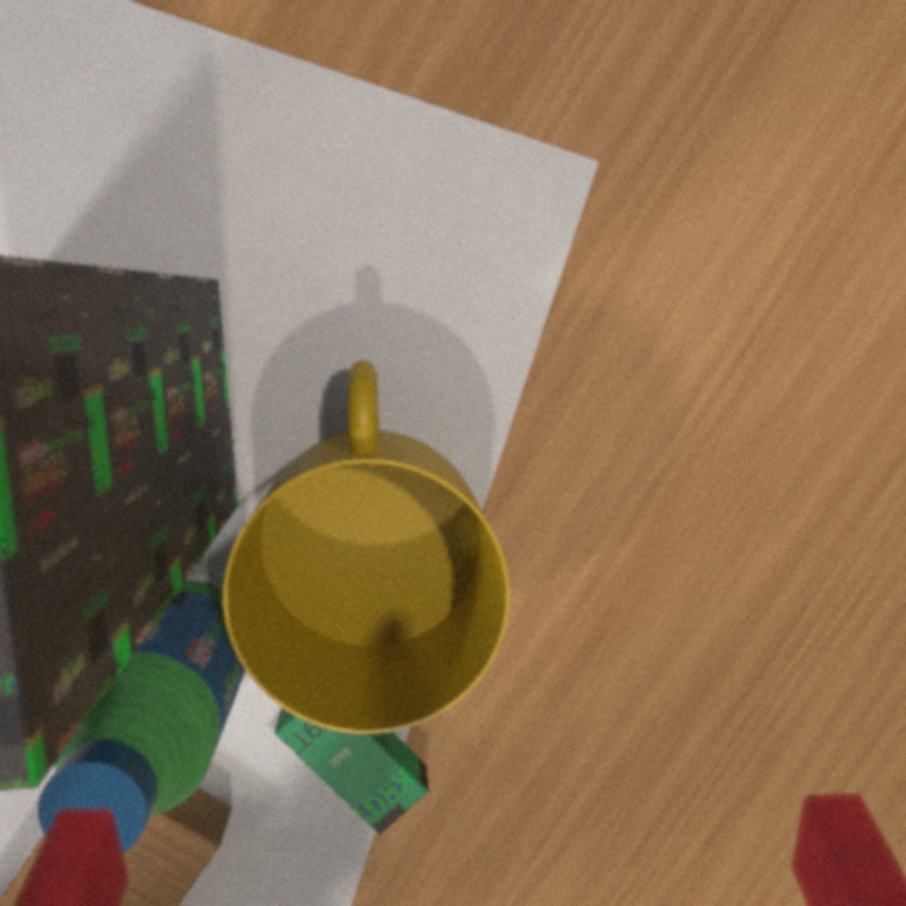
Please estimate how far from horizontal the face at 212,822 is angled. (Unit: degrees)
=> 90
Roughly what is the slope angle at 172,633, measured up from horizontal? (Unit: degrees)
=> 90
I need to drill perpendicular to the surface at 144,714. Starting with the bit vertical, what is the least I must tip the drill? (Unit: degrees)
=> 64
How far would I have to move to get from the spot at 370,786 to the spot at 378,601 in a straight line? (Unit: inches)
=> 2.9
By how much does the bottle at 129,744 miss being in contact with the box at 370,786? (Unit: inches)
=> 0.9
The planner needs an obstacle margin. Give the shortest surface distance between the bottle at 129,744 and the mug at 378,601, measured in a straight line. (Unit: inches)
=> 0.5
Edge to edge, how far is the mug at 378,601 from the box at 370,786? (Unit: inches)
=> 0.4
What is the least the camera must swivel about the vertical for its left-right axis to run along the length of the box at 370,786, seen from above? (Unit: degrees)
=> 48
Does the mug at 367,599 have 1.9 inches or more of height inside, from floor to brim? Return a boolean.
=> true
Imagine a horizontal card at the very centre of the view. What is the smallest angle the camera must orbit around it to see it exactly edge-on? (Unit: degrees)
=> 80
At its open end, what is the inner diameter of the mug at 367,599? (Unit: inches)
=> 3.7
